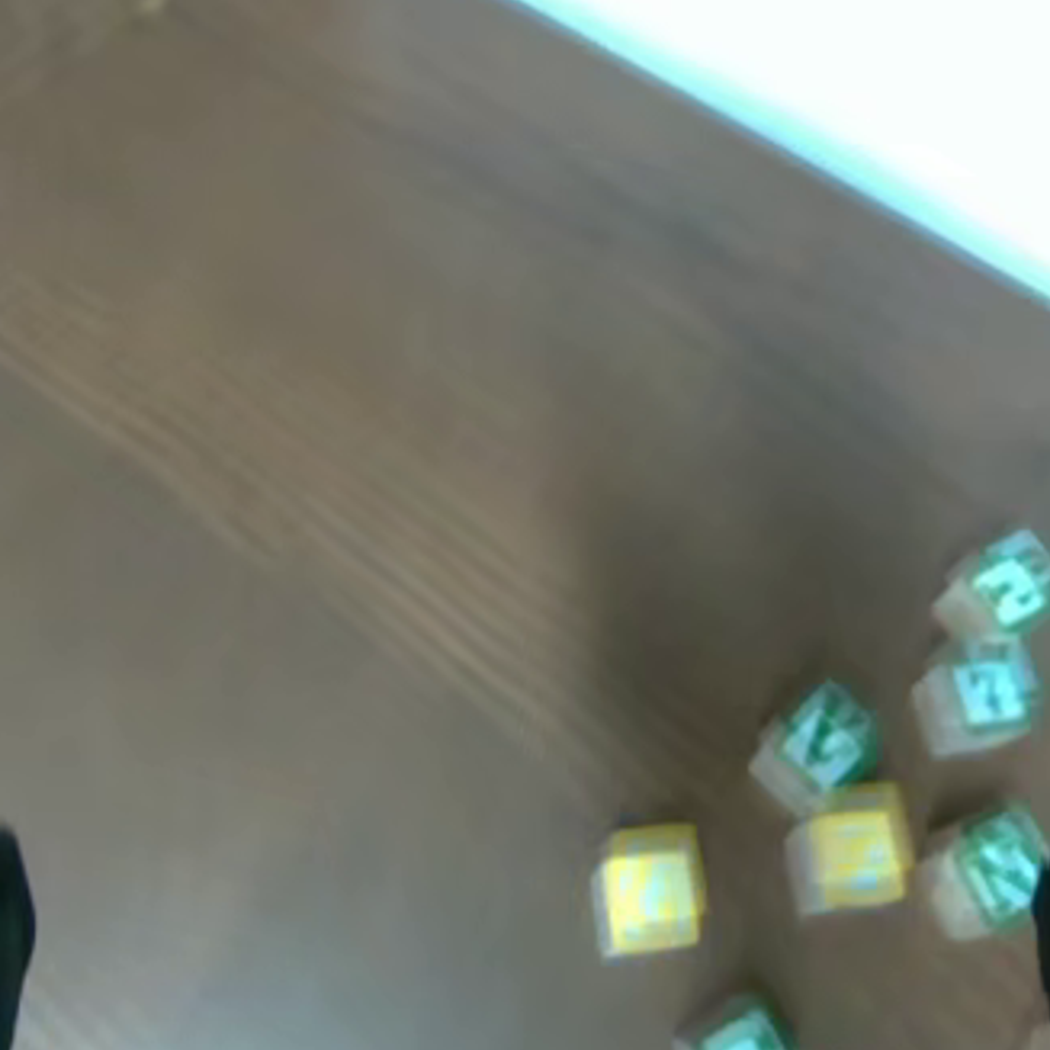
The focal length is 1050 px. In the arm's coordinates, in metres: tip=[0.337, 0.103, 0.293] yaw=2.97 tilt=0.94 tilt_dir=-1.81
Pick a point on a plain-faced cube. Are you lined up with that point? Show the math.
Plain-faced cube: at (650, 875)
Going straight down, the gripper lands at: (435, 1011)
Offset right in the picture ≈ 0.071 m
Offset up in the picture ≈ 0.043 m
Picture right, in the arm's axes = (cos(yaw), sin(yaw)) = (cos(2.97), sin(2.97)) = (-0.985, 0.171)
Picture up, in the arm's axes = (-sin(yaw), cos(yaw)) = (-0.171, -0.985)
Move = offset right × picture right + offset up × picture up = 0.071 × (-0.985, 0.171) + 0.043 × (-0.171, -0.985) = (-0.077, -0.030) m
New position = tip + move = (0.337, 0.103) + (-0.077, -0.030) = (0.260, 0.073) m
Distance to move = √((-0.077)² + (-0.030)²) = 0.083 m
Lined up (within 0.02 m)? 0.083 ≥ 0.02, so no
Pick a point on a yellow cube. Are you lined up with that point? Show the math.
Yellow cube: at (849, 849)
Going straight down, the gripper lands at: (435, 1011)
Offset right in the picture ≈ 0.143 m
Offset up in the picture ≈ 0.053 m
Picture right, in the arm's axes = (cos(yaw), sin(yaw)) = (cos(2.97), sin(2.97)) = (-0.985, 0.171)
Picture up, in the arm's axes = (-sin(yaw), cos(yaw)) = (-0.171, -0.985)
Move = offset right × picture right + offset up × picture up = 0.143 × (-0.985, 0.171) + 0.053 × (-0.171, -0.985) = (-0.150, -0.028) m
New position = tip + move = (0.337, 0.103) + (-0.150, -0.028) = (0.187, 0.075) m
Distance to move = √((-0.150)² + (-0.028)²) = 0.153 m
Lined up (within 0.02 m)? 0.153 ≥ 0.02, so no
